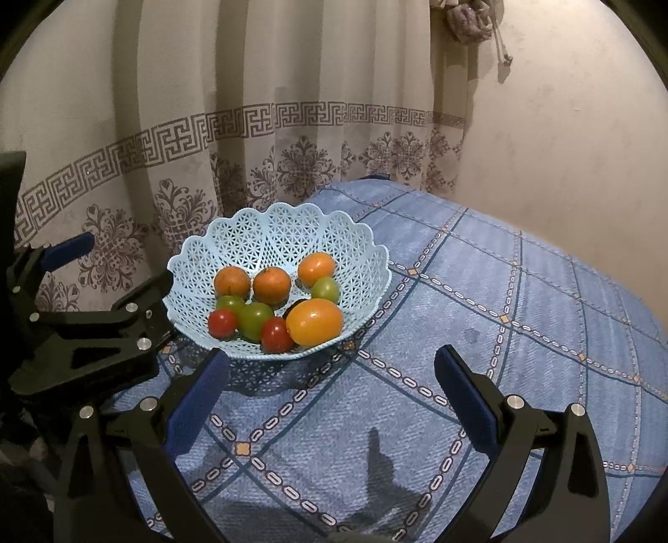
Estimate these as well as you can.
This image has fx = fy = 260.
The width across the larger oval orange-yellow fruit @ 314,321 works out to 4.1 cm.
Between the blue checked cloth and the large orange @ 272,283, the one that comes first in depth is the blue checked cloth.
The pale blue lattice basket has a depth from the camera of 30.9 cm.
